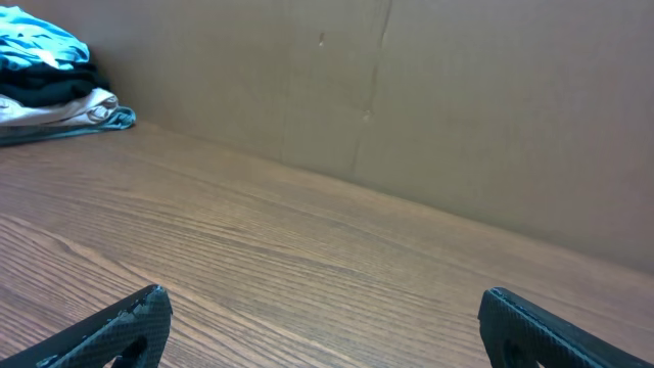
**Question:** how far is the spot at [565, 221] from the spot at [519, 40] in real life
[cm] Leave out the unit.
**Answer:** 32.3

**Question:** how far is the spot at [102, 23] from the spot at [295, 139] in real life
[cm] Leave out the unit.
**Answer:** 46.1

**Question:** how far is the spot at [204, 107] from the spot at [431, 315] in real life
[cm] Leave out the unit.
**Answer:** 56.5

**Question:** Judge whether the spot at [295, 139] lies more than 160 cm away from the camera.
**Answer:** no

